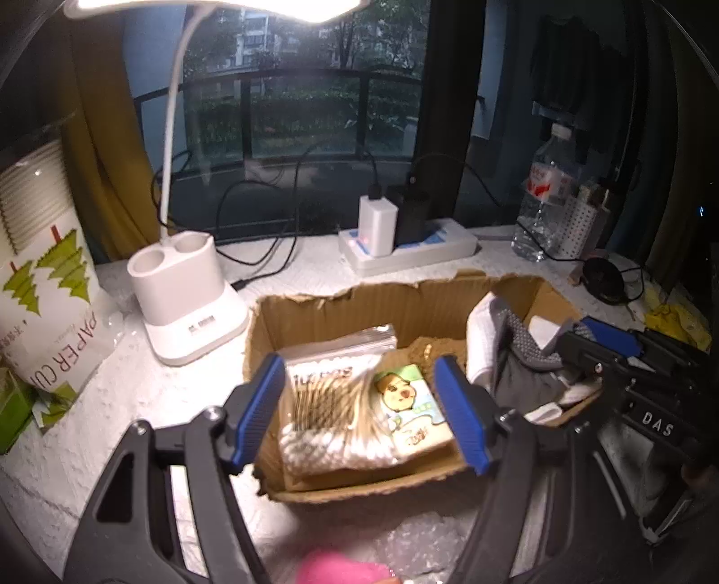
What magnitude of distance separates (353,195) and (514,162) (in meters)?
1.749

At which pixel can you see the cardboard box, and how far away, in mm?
[342, 306], 194 mm

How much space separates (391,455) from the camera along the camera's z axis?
0.125 meters

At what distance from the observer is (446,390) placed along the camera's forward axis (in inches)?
3.96

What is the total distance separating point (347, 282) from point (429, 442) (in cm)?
20.1

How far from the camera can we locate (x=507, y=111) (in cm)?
145.6

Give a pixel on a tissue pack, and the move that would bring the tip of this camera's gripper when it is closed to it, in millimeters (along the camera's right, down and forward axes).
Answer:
(416,416), offset (38, 46, 29)

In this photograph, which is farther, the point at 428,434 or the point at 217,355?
the point at 217,355

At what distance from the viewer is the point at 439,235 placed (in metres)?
0.362

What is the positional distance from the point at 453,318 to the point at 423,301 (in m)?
0.040

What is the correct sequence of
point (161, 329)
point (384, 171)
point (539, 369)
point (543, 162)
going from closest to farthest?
point (539, 369) < point (161, 329) < point (543, 162) < point (384, 171)

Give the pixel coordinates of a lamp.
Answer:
[187, 297]

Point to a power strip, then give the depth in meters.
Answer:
(414,252), 0.325 meters

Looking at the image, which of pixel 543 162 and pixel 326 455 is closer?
pixel 326 455

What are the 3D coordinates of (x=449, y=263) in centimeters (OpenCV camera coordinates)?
(12.2, -3.4, 35.1)

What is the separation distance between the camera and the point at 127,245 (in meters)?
0.273

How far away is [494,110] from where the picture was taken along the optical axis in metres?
1.558

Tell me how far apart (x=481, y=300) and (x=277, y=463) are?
20.2 centimetres

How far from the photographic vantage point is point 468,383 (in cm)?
9.2

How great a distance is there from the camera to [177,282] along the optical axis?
0.206m

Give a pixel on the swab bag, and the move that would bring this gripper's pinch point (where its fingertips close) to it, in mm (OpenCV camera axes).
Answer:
(333, 411), offset (-13, 32, 9)

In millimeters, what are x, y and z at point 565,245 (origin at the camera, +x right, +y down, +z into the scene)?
(384, -82, 394)
